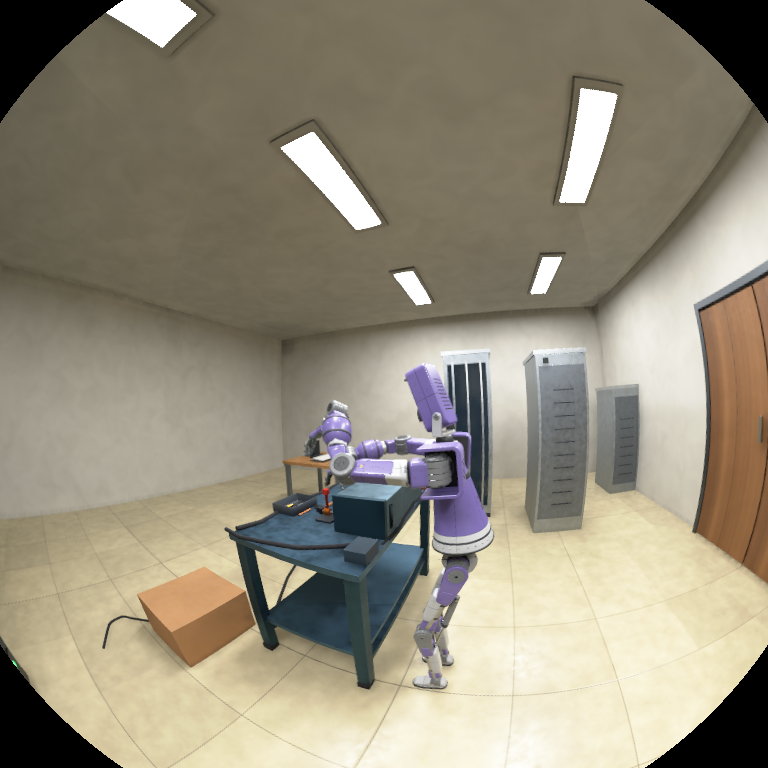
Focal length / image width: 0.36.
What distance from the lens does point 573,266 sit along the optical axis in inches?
119.67

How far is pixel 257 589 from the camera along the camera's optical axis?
1125 mm

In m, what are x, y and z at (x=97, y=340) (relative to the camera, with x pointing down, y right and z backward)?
(-0.656, -4.321, -2.594)

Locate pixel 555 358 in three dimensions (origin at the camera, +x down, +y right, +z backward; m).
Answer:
(-0.273, 1.833, -2.599)

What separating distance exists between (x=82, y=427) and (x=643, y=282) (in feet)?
26.767

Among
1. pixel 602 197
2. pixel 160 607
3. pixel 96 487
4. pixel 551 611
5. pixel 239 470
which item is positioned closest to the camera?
pixel 160 607

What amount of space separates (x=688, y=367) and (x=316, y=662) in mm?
4230

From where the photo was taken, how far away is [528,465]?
10.659ft

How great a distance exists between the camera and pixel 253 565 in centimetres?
114.9

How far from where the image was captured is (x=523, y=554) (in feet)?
7.007

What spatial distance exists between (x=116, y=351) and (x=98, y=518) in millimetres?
2518

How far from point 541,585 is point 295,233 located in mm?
3976

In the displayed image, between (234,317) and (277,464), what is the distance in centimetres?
373.9

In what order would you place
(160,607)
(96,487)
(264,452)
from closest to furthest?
(160,607) → (96,487) → (264,452)

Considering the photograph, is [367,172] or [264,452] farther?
[264,452]

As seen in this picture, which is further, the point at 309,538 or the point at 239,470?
the point at 239,470

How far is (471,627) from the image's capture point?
1296mm

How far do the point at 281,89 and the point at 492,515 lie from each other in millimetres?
4641

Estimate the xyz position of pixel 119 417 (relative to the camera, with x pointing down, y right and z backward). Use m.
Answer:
(0.521, -4.116, -2.952)

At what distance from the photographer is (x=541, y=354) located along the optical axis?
264.5 cm

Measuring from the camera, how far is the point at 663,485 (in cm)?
212.6

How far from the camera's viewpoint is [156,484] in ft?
11.264

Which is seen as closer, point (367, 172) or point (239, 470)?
point (367, 172)
